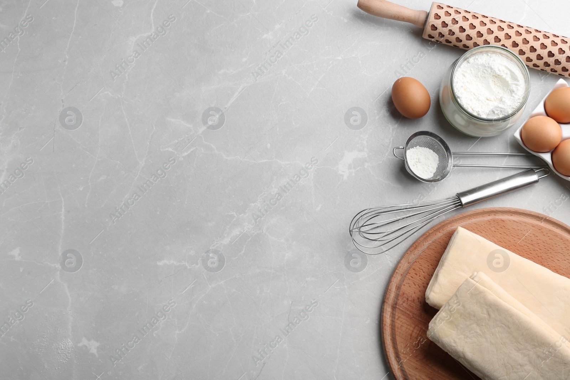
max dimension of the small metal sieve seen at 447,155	20.0 centimeters
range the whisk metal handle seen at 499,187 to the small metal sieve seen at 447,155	7.5 centimeters
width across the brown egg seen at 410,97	4.5 centimeters
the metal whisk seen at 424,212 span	27.2 centimeters
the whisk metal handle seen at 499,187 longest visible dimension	11.7 centimeters
